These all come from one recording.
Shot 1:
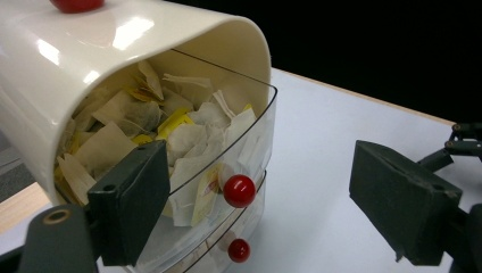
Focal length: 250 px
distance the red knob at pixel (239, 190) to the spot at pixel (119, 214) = 8.8 centimetres
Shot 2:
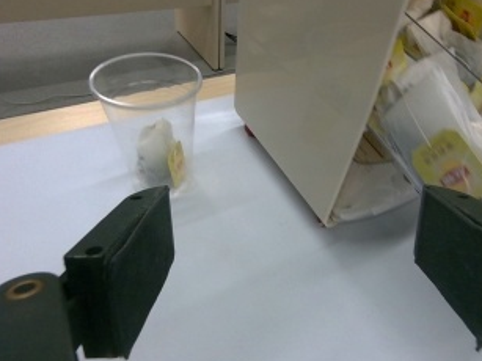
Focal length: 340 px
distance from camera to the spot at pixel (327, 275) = 23.6 centimetres
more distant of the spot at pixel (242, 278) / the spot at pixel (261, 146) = the spot at pixel (261, 146)
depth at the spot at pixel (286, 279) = 23.2 centimetres
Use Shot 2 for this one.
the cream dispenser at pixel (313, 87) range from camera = 20.9 centimetres
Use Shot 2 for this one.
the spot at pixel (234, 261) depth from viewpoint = 24.1 centimetres
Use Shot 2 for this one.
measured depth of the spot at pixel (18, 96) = 157.2 centimetres
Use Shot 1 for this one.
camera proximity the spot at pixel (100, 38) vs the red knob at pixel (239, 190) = the spot at pixel (100, 38)
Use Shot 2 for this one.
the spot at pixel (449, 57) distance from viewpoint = 16.9 centimetres
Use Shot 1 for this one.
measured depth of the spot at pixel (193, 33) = 9.9 centimetres
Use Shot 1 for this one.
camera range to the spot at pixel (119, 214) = 6.4 centimetres
